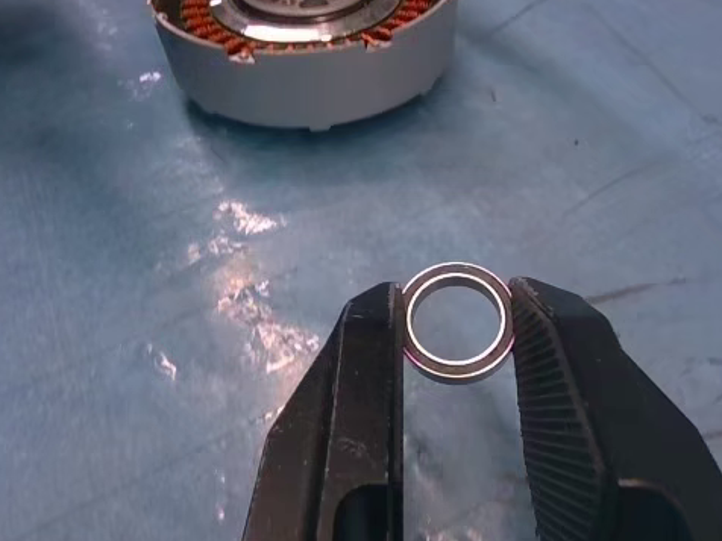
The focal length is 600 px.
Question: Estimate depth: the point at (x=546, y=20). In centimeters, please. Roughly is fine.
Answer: 21

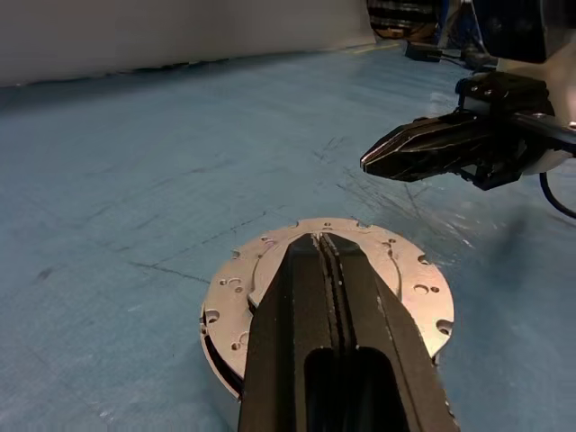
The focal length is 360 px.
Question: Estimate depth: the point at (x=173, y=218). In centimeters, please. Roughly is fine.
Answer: 25

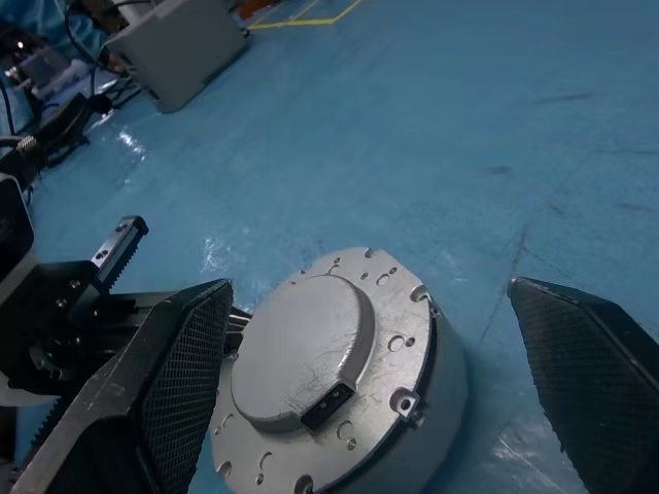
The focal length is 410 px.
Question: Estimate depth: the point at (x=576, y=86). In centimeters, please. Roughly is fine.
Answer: 25

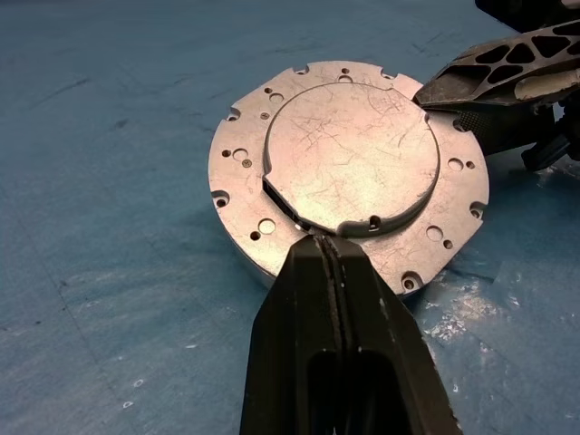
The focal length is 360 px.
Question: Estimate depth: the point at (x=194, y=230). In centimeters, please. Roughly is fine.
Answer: 15

